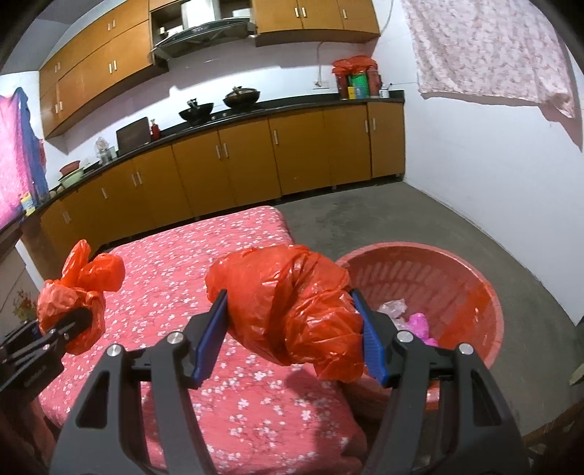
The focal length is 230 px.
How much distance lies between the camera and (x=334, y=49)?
1.60m

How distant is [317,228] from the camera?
1.41 m

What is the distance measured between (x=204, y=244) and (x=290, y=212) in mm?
1219

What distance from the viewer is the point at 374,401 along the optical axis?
0.543ft

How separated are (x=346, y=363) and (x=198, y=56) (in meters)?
2.38

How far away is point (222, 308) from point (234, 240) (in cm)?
36.8

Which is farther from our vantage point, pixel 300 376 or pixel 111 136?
pixel 111 136

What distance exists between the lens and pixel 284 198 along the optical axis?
1.86m

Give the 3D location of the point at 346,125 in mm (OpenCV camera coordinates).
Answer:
(423, -874, 1533)

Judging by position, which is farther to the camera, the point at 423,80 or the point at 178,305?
the point at 423,80

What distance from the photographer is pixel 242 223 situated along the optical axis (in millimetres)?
511

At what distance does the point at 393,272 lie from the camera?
0.37 metres

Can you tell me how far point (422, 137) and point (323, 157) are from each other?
2.732 feet

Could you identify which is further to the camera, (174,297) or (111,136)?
(111,136)

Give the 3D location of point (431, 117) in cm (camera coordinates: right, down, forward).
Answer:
(101.9, -88.3, 122.0)

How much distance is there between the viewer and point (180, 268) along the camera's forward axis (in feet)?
1.31

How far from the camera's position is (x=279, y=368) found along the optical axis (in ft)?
0.69
